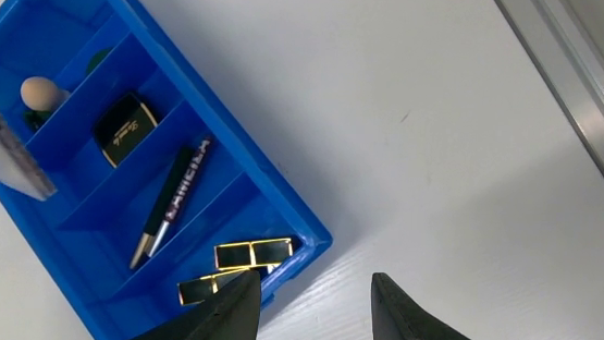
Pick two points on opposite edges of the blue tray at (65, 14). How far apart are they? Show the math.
Physical span ~ 20.3 cm
Edges: (26, 238), (208, 88)
Apparent span = sqrt((208 - 26)**2 + (238 - 88)**2) = 236 px
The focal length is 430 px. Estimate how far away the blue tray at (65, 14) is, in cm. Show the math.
Distance = focal length * physical span / apparent span = 430 * 20.3 / 236 = 37.0 cm
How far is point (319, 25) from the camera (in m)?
0.394
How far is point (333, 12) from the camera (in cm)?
39.1
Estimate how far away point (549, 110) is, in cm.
35.2
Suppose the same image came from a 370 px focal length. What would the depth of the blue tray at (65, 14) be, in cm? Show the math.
Distance = focal length * physical span / apparent span = 370 * 20.3 / 236 = 31.8 cm
